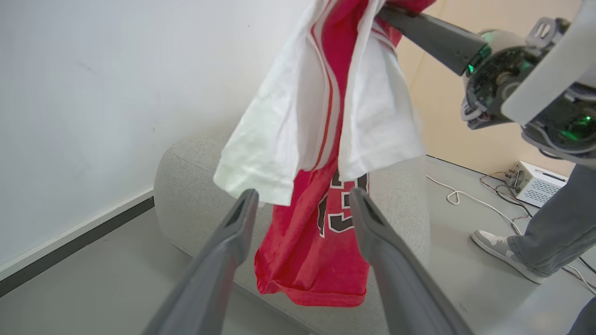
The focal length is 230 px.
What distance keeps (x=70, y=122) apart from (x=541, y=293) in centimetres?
142.2

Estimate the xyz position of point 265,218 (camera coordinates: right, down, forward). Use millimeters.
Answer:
(-55, 67, 375)

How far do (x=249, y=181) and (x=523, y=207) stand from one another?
5.277 feet

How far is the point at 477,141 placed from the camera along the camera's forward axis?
53.23 inches

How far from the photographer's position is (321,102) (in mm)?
161

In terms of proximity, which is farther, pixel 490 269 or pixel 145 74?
pixel 490 269

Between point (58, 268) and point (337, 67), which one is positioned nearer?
point (337, 67)

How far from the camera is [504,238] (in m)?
0.836

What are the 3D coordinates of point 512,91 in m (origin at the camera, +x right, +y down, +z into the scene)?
(0.133, -0.054, 0.135)

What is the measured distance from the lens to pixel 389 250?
7.4 centimetres

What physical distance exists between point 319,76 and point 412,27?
85 mm

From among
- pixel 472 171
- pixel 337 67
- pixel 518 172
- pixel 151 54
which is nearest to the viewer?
pixel 337 67

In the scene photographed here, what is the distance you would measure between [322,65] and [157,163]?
70.8cm

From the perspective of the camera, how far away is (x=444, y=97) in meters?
1.306

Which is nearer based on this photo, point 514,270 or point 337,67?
point 337,67

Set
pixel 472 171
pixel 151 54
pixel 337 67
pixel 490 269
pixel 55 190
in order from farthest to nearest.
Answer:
pixel 472 171 → pixel 490 269 → pixel 151 54 → pixel 55 190 → pixel 337 67

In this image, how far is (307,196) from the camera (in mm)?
225

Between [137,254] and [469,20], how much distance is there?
5.791 ft

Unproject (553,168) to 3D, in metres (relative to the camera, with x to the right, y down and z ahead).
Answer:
(1.500, -0.054, 1.260)

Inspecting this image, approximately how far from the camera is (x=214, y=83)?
77.5 centimetres

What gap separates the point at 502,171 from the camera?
1.380 meters

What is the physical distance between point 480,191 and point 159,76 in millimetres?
1582

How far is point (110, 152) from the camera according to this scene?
0.555 meters
